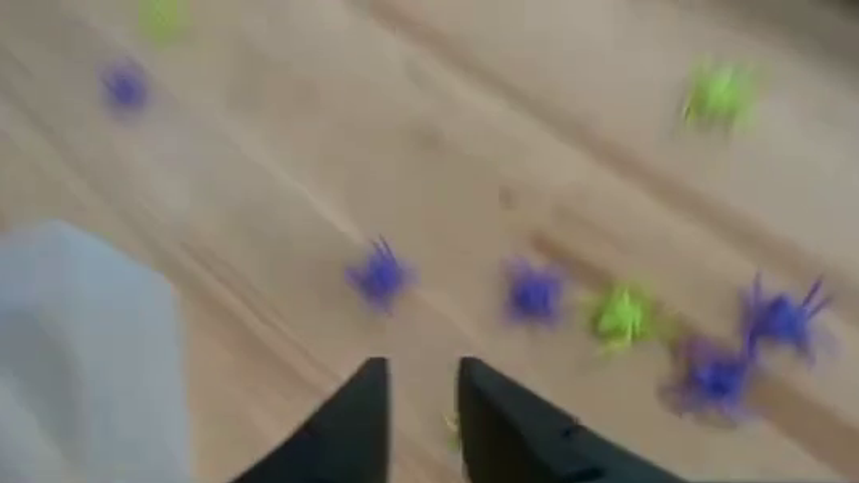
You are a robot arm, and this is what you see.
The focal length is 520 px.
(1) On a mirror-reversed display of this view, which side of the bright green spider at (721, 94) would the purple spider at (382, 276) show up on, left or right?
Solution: Right.
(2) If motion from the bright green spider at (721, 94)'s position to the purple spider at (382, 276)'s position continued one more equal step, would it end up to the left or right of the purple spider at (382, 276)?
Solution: Left.
